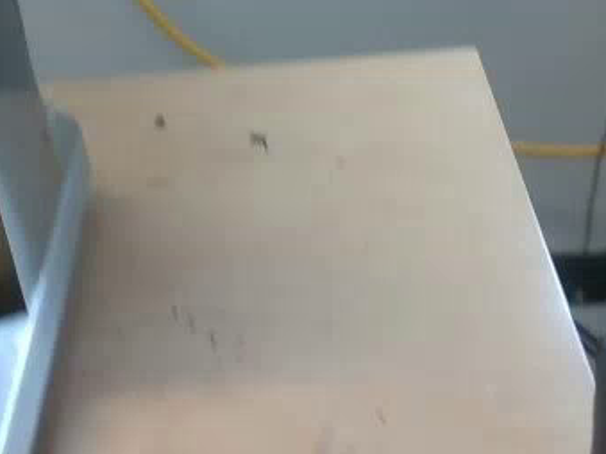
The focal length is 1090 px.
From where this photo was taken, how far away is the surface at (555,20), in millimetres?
1344 mm.
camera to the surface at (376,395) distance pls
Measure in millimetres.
525 mm.
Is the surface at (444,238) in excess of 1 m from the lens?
No.
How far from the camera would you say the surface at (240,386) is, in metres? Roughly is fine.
0.53 m.
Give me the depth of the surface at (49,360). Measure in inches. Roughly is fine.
20 in.
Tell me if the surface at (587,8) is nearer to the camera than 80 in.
Yes.
